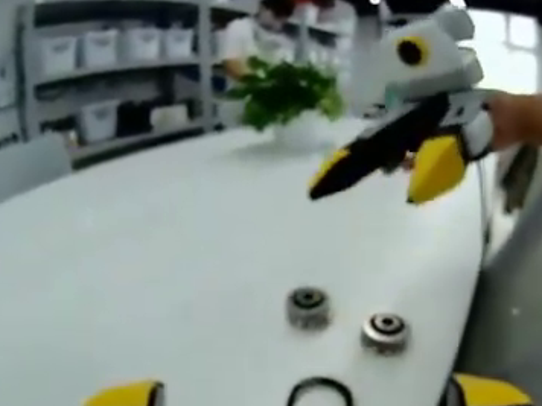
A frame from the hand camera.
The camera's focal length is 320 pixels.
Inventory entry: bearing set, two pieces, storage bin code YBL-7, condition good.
### I want to know how far point x=166, y=380 is from the camera. Reply in plain English.
Seen from the camera, point x=166, y=380 lies at a depth of 21.8 cm.

### What distance separates the potted plant located at x=288, y=96 from the camera? Reply in plain English.
The camera sees the potted plant located at x=288, y=96 at a depth of 89.5 cm.

### the depth at point x=215, y=253? Reply in plain English.
The depth of point x=215, y=253 is 41.1 cm.

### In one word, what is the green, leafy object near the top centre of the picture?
Plant

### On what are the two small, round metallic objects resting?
The two small, round metallic objects are resting on the white table.

### camera to point x=297, y=26 distance pls
Reply in plain English.
Point x=297, y=26 has a depth from the camera of 335.2 cm.

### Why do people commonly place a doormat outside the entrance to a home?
People commonly place a doormat there so that visitors can wipe dirt and moisture from their shoes before entering.

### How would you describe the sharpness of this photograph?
The photograph is blurry and lacks fine detail.

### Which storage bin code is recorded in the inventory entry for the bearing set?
The recorded storage bin code is YBL-7.

